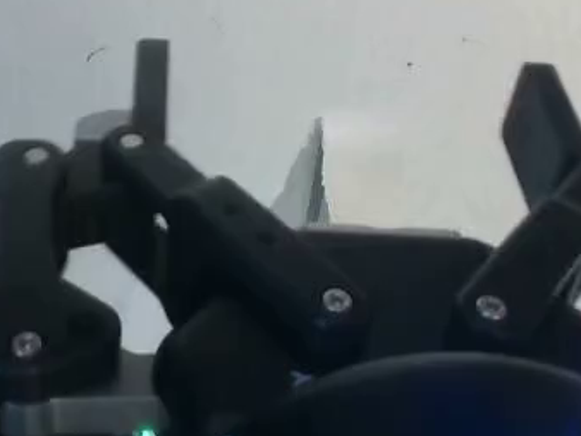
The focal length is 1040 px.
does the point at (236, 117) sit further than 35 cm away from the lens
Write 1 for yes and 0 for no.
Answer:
1
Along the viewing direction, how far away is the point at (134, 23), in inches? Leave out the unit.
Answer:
25
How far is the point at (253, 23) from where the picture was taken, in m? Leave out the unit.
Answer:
0.63
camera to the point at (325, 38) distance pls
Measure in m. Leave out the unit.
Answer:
0.64
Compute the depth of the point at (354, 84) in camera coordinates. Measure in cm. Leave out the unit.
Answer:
66
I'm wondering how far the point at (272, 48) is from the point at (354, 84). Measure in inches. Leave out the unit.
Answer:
2
